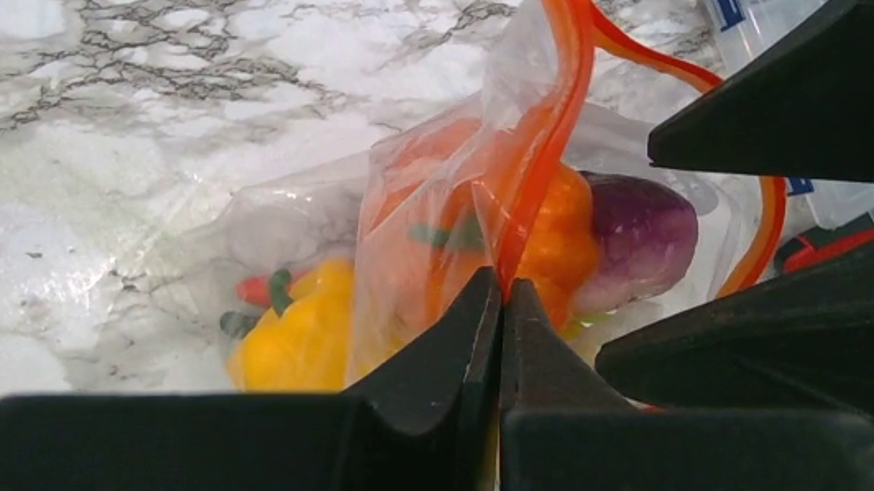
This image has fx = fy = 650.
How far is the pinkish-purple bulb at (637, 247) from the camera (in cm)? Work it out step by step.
True size ≈ 4.8 cm
Edges: (634, 299), (641, 180)
Size in pixels = sqrt((641 - 634)^2 + (299 - 180)^2) = 119 px
Distance = focal length * true size / size in pixels = 650 * 4.8 / 119 = 26.2 cm
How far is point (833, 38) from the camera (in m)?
0.180
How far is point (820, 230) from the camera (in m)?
0.420
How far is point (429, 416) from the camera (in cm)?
7.0
